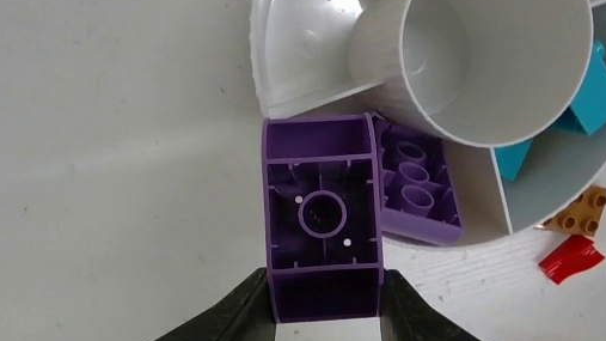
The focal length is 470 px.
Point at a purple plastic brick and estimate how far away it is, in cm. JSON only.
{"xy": [319, 160], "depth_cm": 13.4}
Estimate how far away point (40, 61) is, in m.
0.225
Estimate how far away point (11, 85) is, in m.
0.226
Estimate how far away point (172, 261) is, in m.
0.264
